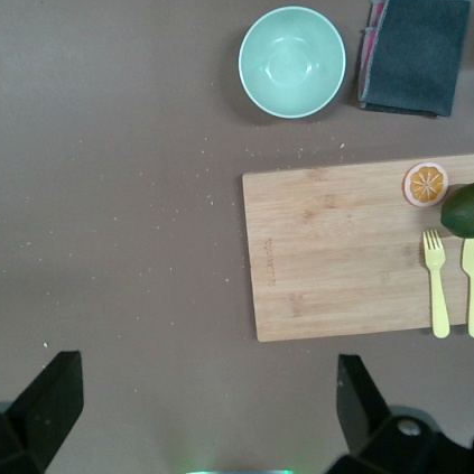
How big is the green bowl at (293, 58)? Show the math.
True size: about 12.2 cm
Edges: (292, 7), (292, 118)
Size in pixels = 118 - 7 = 111 px
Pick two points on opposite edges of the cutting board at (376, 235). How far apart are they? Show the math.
True size: about 23.6 cm
Edges: (370, 163), (385, 331)
Size in pixels = sqrt((385 - 370)^2 + (331 - 163)^2) = 169 px
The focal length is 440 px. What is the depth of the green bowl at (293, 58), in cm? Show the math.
Distance = focal length * true size / size in pixels = 440 * 12.2 / 111 = 48.4 cm
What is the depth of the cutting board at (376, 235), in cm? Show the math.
Distance = focal length * true size / size in pixels = 440 * 23.6 / 169 = 61.4 cm
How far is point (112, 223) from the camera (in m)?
0.584
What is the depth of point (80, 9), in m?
0.523
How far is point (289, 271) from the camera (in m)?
0.582
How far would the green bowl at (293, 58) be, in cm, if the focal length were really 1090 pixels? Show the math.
Distance = focal length * true size / size in pixels = 1090 * 12.2 / 111 = 119.8 cm
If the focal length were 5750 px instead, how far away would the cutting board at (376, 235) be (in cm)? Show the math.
Distance = focal length * true size / size in pixels = 5750 * 23.6 / 169 = 803.0 cm
